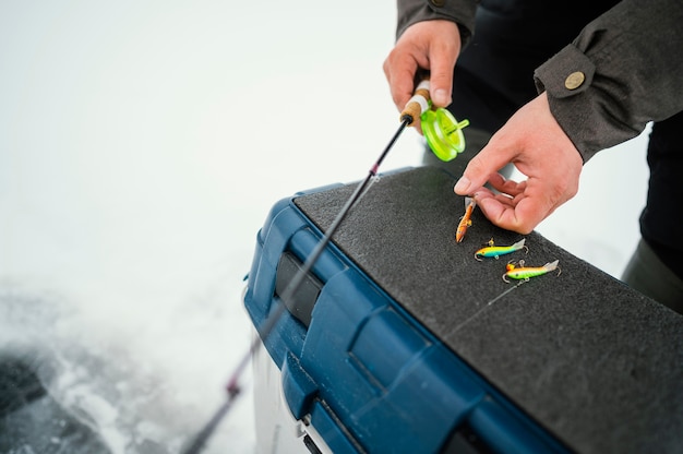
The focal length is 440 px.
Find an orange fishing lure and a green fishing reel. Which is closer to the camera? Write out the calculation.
Orange fishing lure: pixel (465, 219), depth ≈ 38.8 cm
Green fishing reel: pixel (443, 133), depth ≈ 45.0 cm
Compare the depths: 38.8 < 45.0
Closer to the camera: orange fishing lure
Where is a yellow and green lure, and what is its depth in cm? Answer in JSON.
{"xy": [529, 271], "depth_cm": 36.1}
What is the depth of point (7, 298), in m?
0.67
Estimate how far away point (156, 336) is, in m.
0.66
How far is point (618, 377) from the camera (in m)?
0.30
